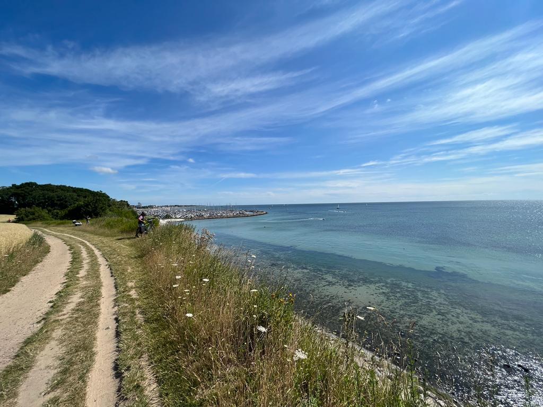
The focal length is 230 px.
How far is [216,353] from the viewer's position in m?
3.65

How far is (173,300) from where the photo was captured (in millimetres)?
5508

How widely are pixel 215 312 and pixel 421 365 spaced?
237 inches

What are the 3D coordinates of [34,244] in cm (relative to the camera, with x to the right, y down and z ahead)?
(-1384, 237, 1345)

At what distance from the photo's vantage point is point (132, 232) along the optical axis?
69.6ft

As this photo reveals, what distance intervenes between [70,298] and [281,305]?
6245mm

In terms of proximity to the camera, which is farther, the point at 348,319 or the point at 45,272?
the point at 45,272

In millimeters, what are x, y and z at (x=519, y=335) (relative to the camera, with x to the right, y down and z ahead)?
(8433, 4483, 7824)

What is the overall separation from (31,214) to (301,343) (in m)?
56.2

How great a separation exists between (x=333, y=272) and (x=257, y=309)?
1118 centimetres

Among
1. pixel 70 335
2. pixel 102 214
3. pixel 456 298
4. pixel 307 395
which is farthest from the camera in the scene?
pixel 102 214

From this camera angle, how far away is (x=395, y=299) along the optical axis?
10750mm

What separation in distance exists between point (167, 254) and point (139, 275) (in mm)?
1480

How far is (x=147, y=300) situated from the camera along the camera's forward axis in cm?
646

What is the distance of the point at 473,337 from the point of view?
769 cm

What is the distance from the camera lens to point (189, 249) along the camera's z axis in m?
10.4

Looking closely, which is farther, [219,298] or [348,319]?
[219,298]

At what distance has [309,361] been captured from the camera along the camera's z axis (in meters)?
3.64

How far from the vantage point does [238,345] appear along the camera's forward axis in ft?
13.1

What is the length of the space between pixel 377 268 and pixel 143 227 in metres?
17.9

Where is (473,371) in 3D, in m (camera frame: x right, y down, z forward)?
(5.50, 4.56, 6.25)

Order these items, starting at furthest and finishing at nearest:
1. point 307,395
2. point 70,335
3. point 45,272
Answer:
1. point 45,272
2. point 70,335
3. point 307,395

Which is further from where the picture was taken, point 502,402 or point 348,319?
point 502,402
